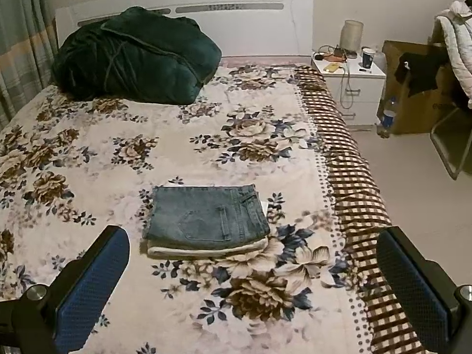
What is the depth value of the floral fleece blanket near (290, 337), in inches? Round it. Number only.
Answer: 24
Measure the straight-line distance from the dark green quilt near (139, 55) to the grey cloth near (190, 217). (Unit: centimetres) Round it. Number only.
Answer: 106
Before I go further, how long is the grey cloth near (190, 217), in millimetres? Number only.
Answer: 333
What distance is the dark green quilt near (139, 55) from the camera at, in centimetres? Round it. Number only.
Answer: 152
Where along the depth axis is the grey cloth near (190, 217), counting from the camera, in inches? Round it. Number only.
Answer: 33
